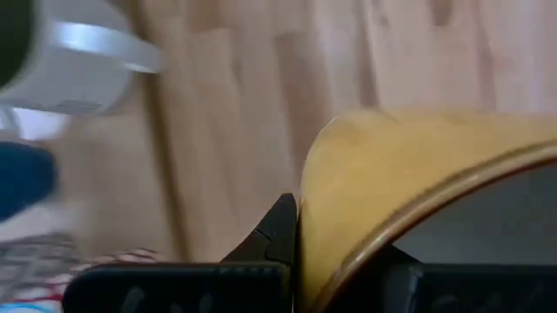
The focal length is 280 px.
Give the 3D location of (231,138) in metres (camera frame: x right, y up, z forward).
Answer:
(-0.049, 0.020, 0.284)

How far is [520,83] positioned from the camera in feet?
0.793

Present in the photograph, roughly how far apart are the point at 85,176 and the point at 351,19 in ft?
0.938

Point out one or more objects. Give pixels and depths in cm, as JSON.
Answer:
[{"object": "yellow mug", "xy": [418, 200], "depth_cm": 5.7}]

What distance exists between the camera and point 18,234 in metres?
0.275

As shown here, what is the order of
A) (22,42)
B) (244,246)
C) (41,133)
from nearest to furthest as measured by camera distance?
(244,246)
(22,42)
(41,133)

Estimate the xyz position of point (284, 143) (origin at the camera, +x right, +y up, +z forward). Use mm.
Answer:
(4, 15, 276)

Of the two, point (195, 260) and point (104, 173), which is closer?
point (104, 173)

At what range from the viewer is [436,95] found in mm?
252

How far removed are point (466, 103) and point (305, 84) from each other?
5.69 inches

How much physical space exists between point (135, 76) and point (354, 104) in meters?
0.200

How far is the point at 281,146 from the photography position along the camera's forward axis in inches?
10.90

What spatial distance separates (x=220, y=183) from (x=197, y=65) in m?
0.122

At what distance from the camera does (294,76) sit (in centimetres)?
27.0

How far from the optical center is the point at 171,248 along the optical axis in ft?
0.845

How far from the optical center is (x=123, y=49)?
6.78 inches

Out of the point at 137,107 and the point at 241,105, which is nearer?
the point at 137,107

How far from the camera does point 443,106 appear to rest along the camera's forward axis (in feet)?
0.828
